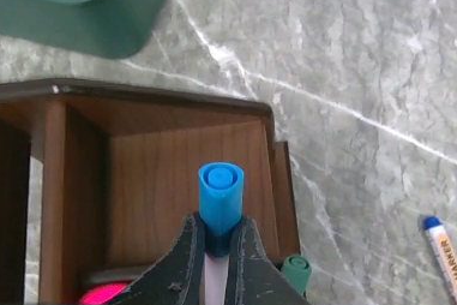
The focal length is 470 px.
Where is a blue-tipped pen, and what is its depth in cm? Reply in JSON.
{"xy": [221, 180], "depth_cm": 13.0}
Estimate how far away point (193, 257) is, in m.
0.11
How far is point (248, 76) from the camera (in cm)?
33.7
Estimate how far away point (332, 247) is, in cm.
29.8
